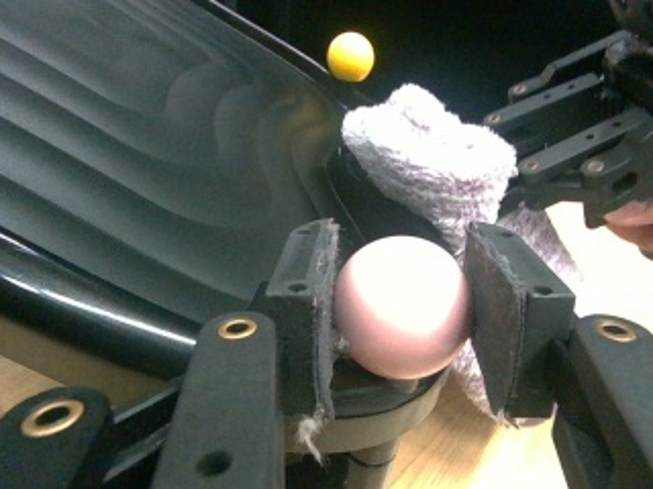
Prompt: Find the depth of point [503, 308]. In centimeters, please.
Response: Somewhere near 7.7 cm.

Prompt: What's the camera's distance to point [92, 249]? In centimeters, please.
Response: Depth: 10.1 cm.

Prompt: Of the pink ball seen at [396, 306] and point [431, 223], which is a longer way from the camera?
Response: That would be point [431, 223].

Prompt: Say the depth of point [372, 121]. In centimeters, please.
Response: It's roughly 16.9 cm from the lens.

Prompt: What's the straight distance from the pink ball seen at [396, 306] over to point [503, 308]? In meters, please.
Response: That's roughly 0.021 m.

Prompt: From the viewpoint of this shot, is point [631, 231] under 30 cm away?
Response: yes

